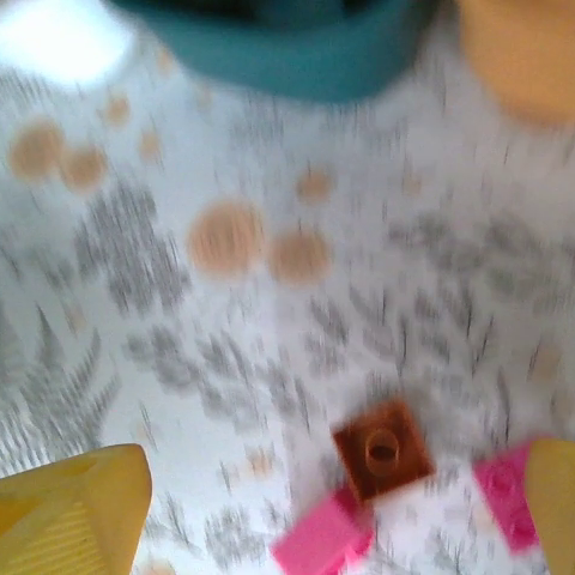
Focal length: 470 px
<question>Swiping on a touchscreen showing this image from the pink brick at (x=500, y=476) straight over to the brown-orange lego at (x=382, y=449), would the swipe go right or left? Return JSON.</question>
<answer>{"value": "left"}</answer>
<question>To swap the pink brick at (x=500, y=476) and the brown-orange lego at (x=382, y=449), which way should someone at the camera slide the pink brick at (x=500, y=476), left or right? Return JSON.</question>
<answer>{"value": "left"}</answer>
